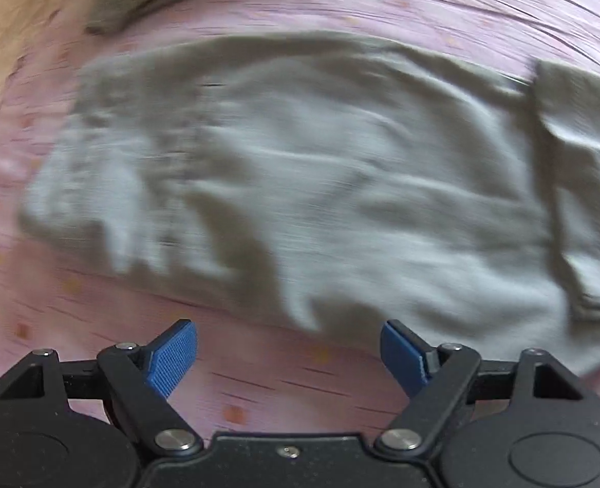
### Estimate depth: the pink patterned bed sheet at (265, 379).
Roughly 197 millimeters from the viewpoint.

### I'm wondering how far the point at (89, 179) is from the pink patterned bed sheet at (265, 379).
I'd say 159 millimeters.

### Depth of the point at (89, 179) from the viewer?
208 millimeters or so.

### How far away does the point at (268, 415) sit from the point where this was shot?
The point at (268, 415) sits about 191 millimeters away.

### Tell me how far into the scene the point at (594, 139) sits, measured from the camera.
The depth is 216 millimeters.

### Need depth of the point at (179, 288) from the camera.
Depth: 196 millimeters.

### Looking at this photo, what's the depth of the point at (267, 222)?
199 millimeters or so.

### what depth is the point at (429, 215) at
That's 202 millimeters.

